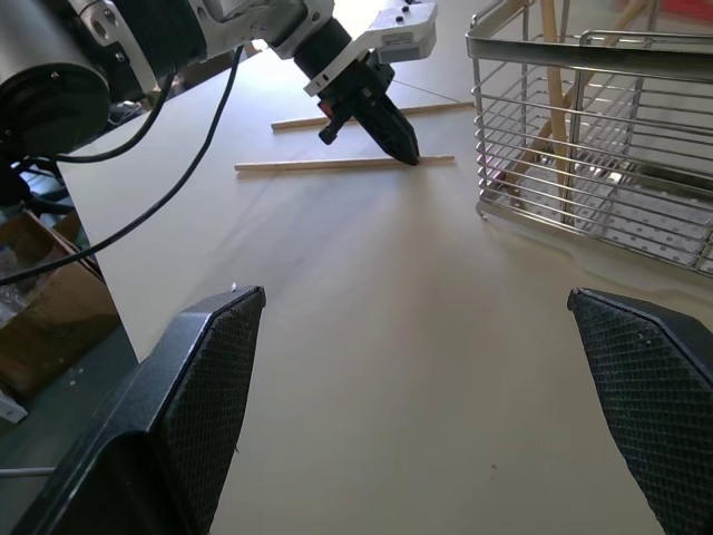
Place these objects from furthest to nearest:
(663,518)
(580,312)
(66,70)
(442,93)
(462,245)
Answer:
(442,93)
(462,245)
(66,70)
(580,312)
(663,518)

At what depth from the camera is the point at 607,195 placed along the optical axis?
1.046 feet

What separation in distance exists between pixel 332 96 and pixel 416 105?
0.136 meters

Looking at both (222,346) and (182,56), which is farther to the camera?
(182,56)

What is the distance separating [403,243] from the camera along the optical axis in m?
0.344

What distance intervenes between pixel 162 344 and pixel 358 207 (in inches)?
12.85

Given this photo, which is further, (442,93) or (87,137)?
(442,93)

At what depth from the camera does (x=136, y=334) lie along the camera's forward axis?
0.344 meters

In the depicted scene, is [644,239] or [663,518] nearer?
[663,518]

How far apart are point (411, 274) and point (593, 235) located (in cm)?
12.1

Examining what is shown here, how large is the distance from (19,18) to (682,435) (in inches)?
12.46

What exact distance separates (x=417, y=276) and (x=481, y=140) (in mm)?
107

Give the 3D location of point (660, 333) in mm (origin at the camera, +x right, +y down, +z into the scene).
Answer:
(51, 11, 72)

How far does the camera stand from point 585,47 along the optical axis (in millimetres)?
192

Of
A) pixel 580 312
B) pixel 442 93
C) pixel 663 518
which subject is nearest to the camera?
pixel 663 518

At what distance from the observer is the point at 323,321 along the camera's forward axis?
0.311 m

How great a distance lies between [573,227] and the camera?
289mm

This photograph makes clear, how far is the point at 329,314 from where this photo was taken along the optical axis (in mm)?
314

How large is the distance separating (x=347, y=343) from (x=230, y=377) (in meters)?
0.217

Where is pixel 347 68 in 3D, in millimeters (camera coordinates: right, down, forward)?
(-3, -163, 359)

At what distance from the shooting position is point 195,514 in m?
0.064

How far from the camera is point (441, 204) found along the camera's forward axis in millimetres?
362

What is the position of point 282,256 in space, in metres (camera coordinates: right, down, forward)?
(-0.058, -0.009, 0.371)
